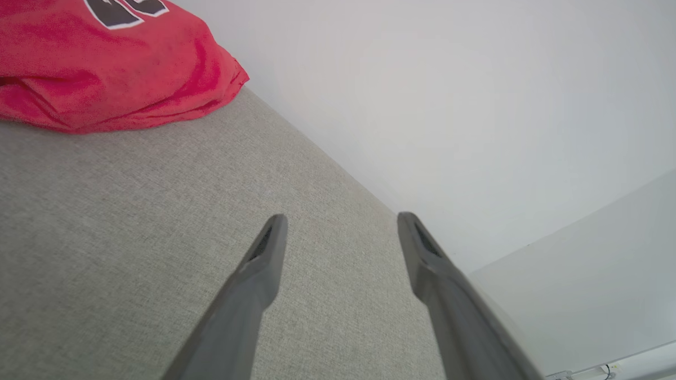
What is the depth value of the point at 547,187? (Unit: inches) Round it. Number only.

25

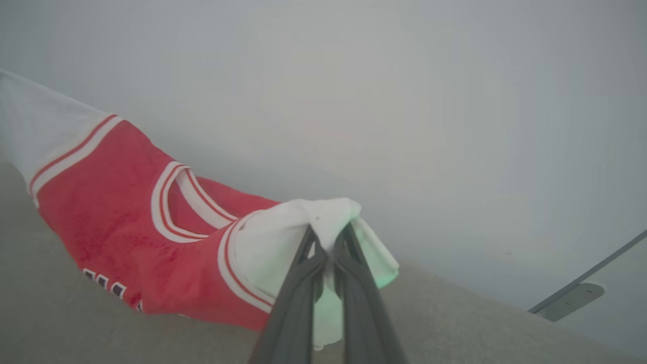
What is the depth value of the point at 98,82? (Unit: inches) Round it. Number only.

18

